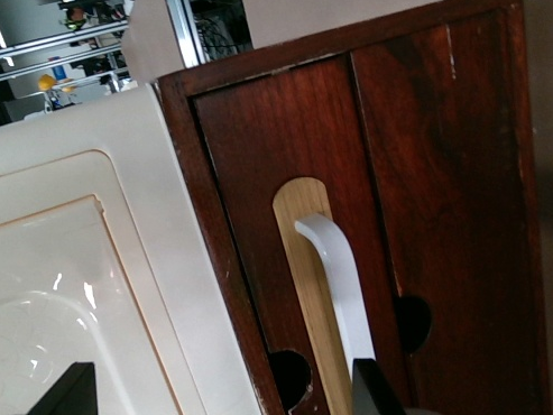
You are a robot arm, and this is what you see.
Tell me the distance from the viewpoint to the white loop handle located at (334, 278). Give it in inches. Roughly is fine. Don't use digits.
Eight inches

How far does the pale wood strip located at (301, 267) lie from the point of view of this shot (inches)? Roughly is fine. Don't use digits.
Nine inches

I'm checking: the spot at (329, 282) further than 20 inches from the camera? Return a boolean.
False

